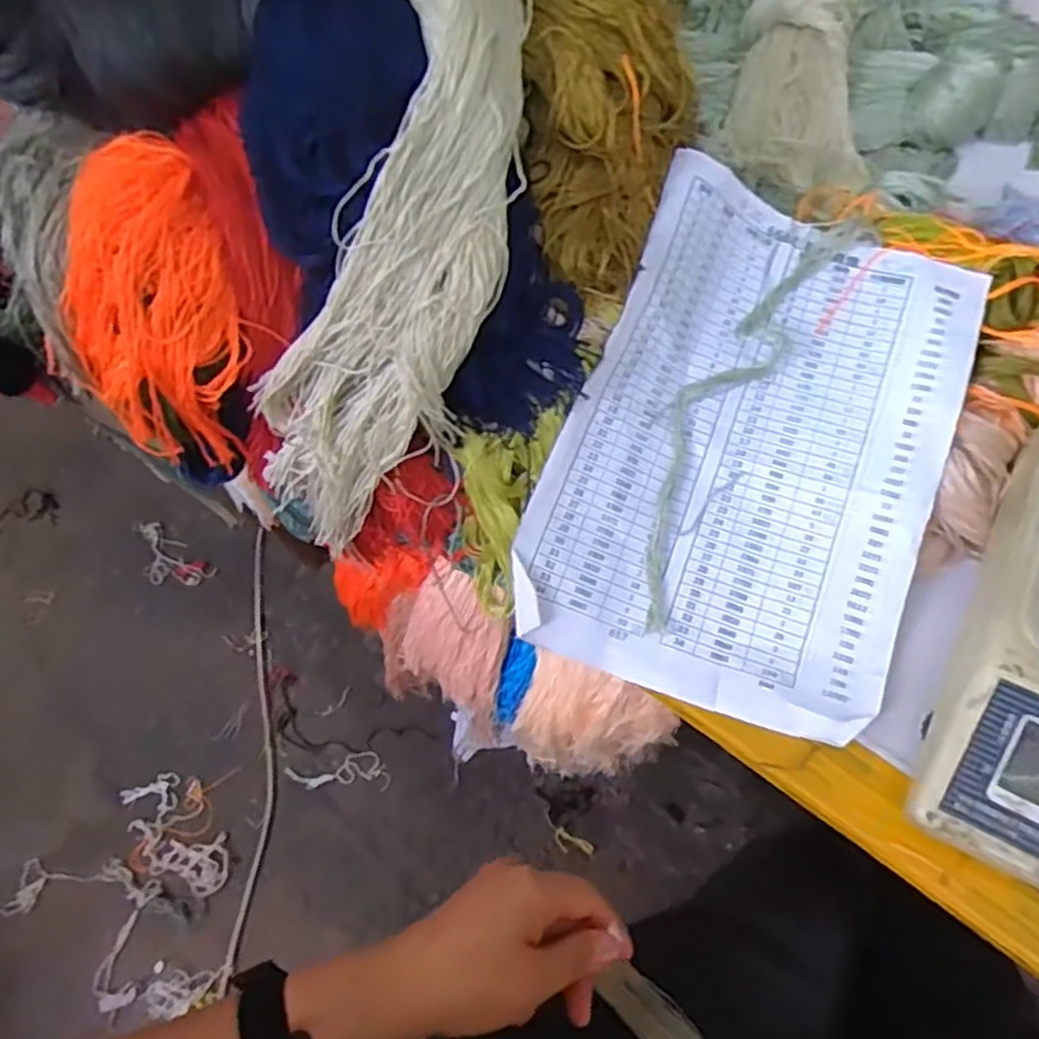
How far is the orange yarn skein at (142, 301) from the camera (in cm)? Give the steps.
Endpoints: (144, 134), (226, 471)
True span ≈ 18.6 cm
Span in the image = √((226 − 144)² + (471 − 134)²) = 347 px
Focal length ≈ 760 px
Distance = focal length × true span / span in the image = 760 × 18.6 / 347 = 40.7 cm
